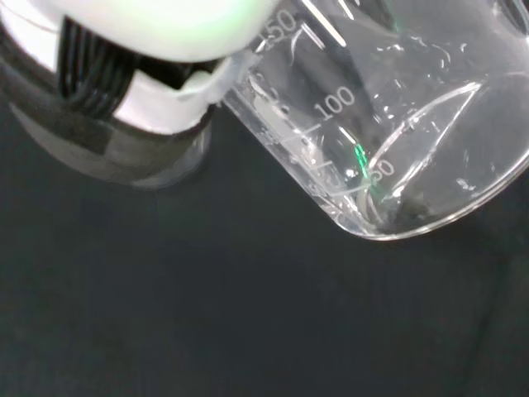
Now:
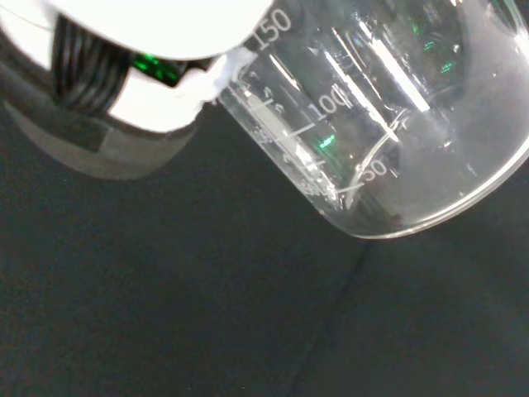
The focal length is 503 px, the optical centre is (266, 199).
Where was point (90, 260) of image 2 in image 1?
[170, 337]
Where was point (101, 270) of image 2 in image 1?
[182, 347]
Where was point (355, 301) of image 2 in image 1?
[482, 360]
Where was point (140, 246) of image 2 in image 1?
[217, 318]
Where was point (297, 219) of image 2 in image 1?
[385, 271]
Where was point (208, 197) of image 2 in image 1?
[281, 259]
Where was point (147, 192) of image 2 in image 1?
[218, 263]
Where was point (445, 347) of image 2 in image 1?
out of view
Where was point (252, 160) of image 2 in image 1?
[322, 216]
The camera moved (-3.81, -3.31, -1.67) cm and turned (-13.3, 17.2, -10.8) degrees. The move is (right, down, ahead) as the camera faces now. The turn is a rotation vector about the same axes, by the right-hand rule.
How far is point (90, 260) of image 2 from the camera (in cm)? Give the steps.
In image 1: (170, 337)
Lens distortion: small
With the camera's turn undone = (170, 337) rotated by (13.3, -17.2, 10.8) degrees = (-11, 189)
Shift in x = -11 - 90 = -101 px
Pixels from centre = -11 - 266 = -277 px
Depth = (focal length * move right - pixels from centre * move ahead) / shift = (503 * (-3.81) - (-277) * (-1.67)) / (-101) = (-1916.43 - 462.59) / (-101) = -2379.02 / (-101) = 23.6 cm
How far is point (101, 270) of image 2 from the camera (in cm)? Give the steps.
In image 1: (182, 347)
Lens distortion: small
With the camera's turn undone = (182, 347) rotated by (13.3, -17.2, 10.8) degrees = (2, 201)
Shift in x = 2 - 101 = -99 px
Pixels from centre = 2 - 266 = -264 px
Depth = (focal length * move right - pixels from centre * move ahead) / shift = (503 * (-3.81) - (-264) * (-1.67)) / (-99) = (-1916.43 - 440.88) / (-99) = -2357.31 / (-99) = 23.8 cm
